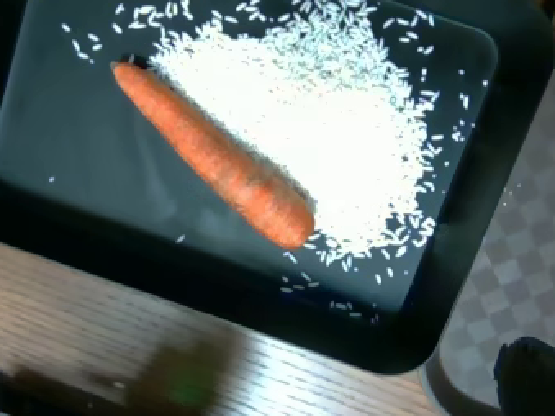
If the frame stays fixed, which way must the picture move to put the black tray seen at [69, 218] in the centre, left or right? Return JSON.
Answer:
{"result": "right"}
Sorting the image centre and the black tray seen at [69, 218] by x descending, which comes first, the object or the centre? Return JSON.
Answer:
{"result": "the centre"}
